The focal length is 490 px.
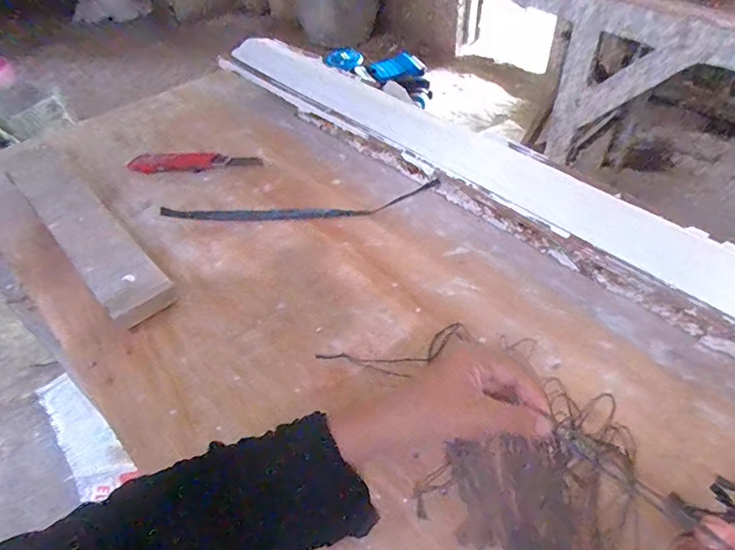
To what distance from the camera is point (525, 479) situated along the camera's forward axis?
38.5 cm

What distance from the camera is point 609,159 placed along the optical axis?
1959 millimetres

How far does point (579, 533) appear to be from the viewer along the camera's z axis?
14.16 inches

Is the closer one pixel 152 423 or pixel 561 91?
pixel 152 423

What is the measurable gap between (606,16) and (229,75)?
93.2 cm

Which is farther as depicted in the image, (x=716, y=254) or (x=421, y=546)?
(x=716, y=254)

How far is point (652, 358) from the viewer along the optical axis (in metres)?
0.468

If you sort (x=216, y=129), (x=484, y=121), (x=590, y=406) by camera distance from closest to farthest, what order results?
(x=590, y=406) < (x=216, y=129) < (x=484, y=121)

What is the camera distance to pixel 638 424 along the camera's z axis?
0.419m

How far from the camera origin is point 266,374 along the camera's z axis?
469 mm

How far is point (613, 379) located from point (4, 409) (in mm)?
1495

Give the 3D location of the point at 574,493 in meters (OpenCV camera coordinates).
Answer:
(0.162, 0.171, 0.379)

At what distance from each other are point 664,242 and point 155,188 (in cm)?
62.6

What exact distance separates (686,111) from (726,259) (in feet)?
5.818

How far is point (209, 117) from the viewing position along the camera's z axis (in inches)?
31.35

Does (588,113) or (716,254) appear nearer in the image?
(716,254)

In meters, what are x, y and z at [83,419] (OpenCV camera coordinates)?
(-0.763, 0.390, 1.324)

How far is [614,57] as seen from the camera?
4.019 ft

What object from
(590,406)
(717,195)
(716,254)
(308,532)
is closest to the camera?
(308,532)

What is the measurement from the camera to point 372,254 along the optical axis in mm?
579

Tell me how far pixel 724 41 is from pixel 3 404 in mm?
1953

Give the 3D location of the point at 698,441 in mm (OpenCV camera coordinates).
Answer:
(276, 139, 402)

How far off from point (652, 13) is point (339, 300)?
1110 millimetres
